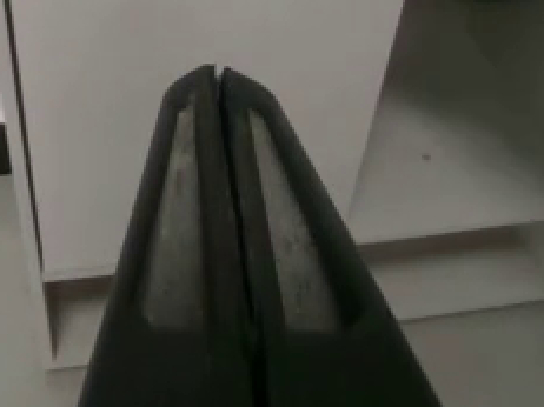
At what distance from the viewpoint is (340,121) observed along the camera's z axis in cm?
62.9

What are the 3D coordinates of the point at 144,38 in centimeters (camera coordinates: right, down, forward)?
(-8.7, -11.3, 51.2)

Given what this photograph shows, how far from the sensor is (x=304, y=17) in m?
0.541

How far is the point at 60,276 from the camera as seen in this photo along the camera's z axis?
667 millimetres

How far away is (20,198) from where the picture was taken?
0.577 m

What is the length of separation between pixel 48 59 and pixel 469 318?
0.610 m

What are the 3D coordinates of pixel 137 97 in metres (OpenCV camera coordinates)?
(-0.098, -0.077, 0.546)

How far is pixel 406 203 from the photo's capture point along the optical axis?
0.805 meters

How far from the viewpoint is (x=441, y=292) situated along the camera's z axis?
2.997 ft

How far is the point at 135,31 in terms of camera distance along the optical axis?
1.654ft

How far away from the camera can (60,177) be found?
0.581 m

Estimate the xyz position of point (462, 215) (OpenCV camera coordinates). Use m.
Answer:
(0.185, 0.009, 0.803)

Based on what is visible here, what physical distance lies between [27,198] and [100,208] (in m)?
0.065

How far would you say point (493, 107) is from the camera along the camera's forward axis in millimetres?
911
